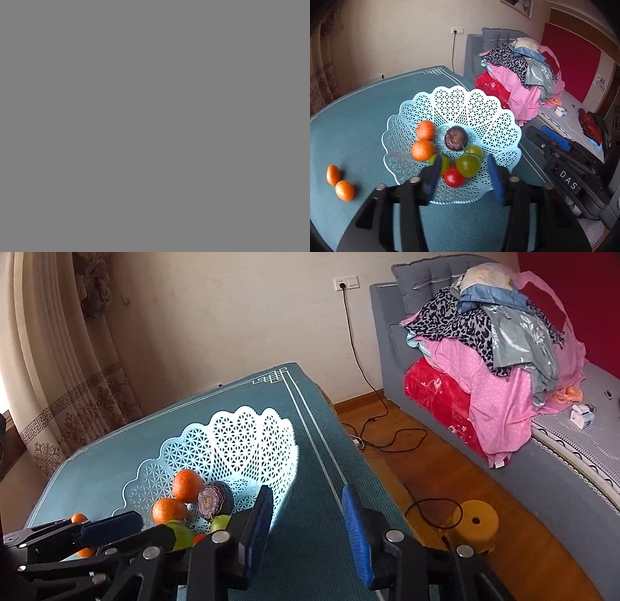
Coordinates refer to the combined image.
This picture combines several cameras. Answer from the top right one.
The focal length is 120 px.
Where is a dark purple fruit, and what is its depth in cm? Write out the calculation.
Pixel: (456, 138)
Edges: (456, 126), (456, 151)
Apparent size = 151 - 126 = 25 px
Real size ~ 4.2 cm
Depth = focal length * real size / apparent size = 120 * 4.2 / 25 = 20.2 cm
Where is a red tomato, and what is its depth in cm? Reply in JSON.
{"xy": [454, 177], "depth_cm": 14.0}
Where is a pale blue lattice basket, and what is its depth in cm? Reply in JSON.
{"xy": [465, 93], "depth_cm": 24.6}
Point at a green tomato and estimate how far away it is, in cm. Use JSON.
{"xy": [468, 165], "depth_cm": 13.9}
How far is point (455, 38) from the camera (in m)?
1.239
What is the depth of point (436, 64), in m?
1.380
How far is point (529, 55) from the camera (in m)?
0.935
